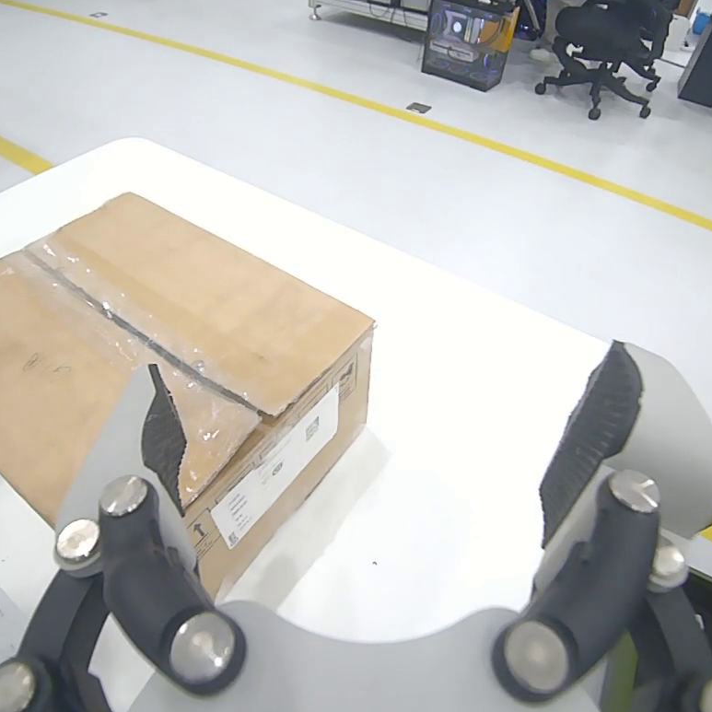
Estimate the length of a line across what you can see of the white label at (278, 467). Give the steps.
Actual size ≈ 12.6 cm
Opposite edges: (220, 531), (338, 402)
Size in pixels = sqrt((338 - 220)^2 + (531 - 402)^2) = 175 px
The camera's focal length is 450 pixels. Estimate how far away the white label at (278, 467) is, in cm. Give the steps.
Depth = focal length * actual size / size in pixels = 450 * 12.6 / 175 = 32.4 cm
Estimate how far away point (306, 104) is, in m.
2.373
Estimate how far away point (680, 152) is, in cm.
234.5
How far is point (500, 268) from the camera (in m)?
1.619
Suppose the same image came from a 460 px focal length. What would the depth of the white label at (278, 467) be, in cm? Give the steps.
Depth = focal length * actual size / size in pixels = 460 * 12.6 / 175 = 33.1 cm
